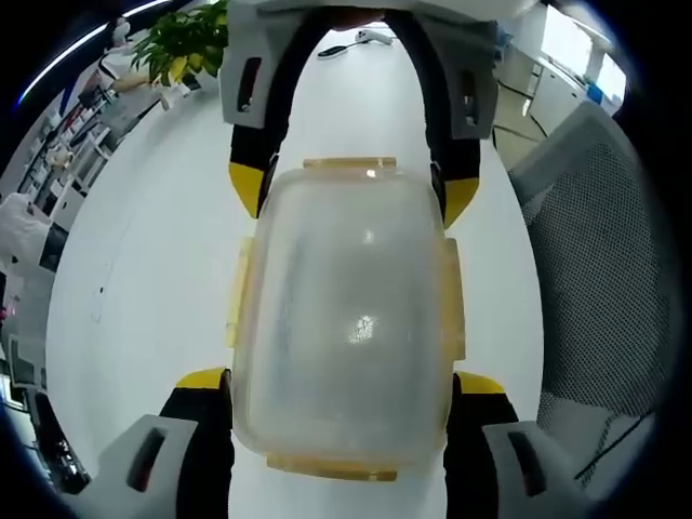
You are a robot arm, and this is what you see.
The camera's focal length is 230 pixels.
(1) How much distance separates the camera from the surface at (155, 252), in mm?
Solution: 222 millimetres.
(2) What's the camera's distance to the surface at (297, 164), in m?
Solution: 0.241 metres.
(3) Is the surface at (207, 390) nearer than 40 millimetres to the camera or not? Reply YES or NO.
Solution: NO.
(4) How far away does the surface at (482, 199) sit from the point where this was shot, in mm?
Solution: 203 millimetres.
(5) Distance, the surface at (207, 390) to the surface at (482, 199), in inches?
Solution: 10.7 inches.
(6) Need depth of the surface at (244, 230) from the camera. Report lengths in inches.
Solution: 8.4 inches.
